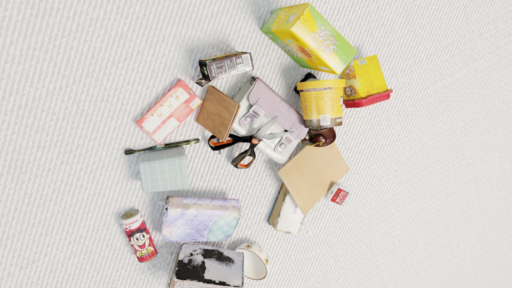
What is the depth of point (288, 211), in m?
1.026
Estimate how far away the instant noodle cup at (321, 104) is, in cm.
91.3
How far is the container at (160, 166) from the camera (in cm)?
89.6
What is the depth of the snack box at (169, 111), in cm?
89.2
